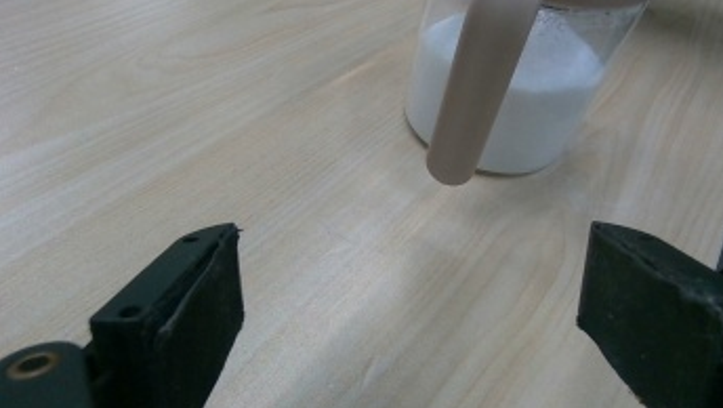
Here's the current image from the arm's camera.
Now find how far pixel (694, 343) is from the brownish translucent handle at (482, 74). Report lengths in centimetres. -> Straight line: 9.0 cm.
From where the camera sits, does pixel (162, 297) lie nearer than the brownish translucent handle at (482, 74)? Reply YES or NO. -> YES
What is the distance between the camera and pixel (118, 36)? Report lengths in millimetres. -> Looks like 240 mm.
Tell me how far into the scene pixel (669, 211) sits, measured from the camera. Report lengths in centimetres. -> About 19.4 cm from the camera.
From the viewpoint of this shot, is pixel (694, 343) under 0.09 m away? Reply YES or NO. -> YES
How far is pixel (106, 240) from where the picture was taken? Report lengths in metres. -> It's about 0.158 m away.
